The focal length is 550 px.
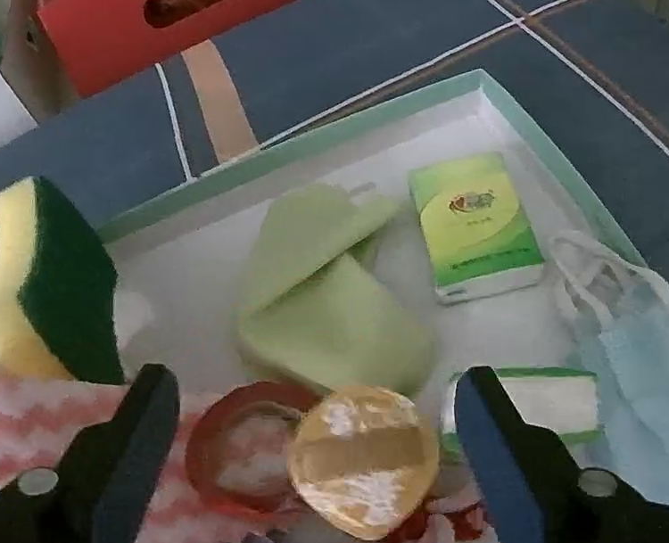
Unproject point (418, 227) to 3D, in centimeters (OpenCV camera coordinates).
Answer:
(4.1, -2.1, 26.1)

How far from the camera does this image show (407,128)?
285mm

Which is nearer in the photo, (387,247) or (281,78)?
(387,247)

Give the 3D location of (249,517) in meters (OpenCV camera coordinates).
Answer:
(-0.030, 0.091, 0.186)

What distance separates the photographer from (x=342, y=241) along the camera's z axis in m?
0.238

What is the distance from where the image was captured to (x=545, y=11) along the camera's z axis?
32.8 centimetres

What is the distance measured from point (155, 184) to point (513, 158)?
0.208 m

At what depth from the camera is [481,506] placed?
0.603 ft

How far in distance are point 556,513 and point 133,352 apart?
0.759ft

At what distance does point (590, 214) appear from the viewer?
228 mm

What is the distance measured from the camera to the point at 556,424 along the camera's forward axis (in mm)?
148

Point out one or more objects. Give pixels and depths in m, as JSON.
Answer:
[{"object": "tray", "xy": [539, 136], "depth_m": 0.246}, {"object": "pink-striped cloth", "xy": [17, 426], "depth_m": 0.160}]

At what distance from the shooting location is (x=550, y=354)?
0.220m

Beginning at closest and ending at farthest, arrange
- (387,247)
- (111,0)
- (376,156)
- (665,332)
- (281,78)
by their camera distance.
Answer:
(665,332) < (387,247) < (376,156) < (281,78) < (111,0)

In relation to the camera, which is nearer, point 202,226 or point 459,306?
point 459,306

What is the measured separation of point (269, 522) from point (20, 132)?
41.3cm

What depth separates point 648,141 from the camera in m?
0.258

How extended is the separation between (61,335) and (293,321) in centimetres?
9.4
